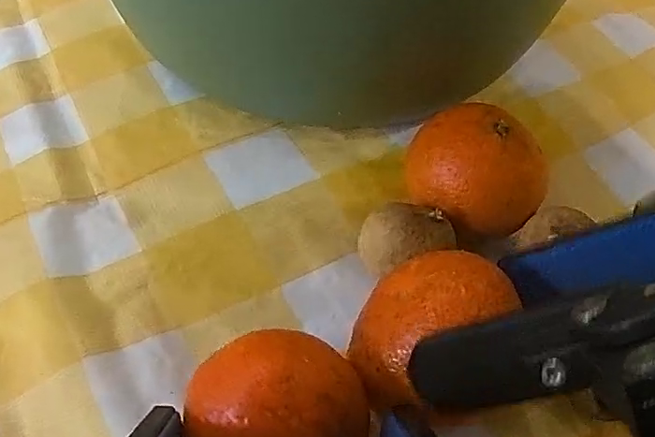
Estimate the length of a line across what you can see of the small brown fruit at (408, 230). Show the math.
True size ≈ 2.6 cm
Endpoints: (358, 250), (445, 216)
Size in pixels = √((445 − 358)² + (250 − 216)²) = 93 px
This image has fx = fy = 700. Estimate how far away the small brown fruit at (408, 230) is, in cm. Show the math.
Depth = focal length × true size / size in pixels = 700 × 2.6 / 93 = 19.6 cm
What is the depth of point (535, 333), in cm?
11.9
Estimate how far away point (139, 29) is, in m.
0.216
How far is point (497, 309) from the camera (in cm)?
16.2
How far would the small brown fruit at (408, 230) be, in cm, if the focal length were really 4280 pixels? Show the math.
Depth = focal length × true size / size in pixels = 4280 × 2.6 / 93 = 119.7 cm
